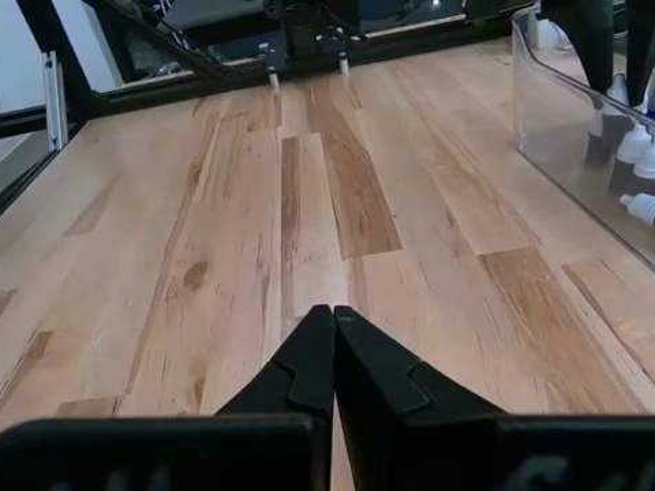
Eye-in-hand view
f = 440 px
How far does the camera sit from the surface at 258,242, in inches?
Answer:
13.9
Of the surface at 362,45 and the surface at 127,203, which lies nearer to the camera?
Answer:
surface at 127,203
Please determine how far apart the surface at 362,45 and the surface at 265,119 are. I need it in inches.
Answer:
9.0
